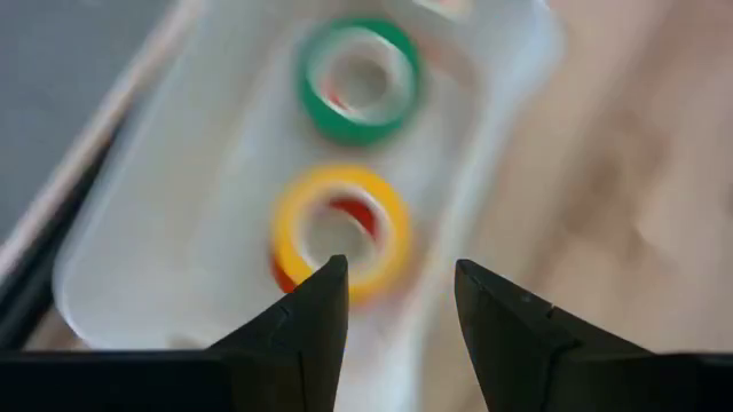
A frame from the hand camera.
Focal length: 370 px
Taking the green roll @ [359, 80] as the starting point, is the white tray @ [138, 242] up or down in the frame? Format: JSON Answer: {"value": "down"}
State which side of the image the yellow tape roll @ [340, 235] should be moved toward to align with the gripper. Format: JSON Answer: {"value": "right"}
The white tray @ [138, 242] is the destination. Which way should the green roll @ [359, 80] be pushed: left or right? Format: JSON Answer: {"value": "left"}
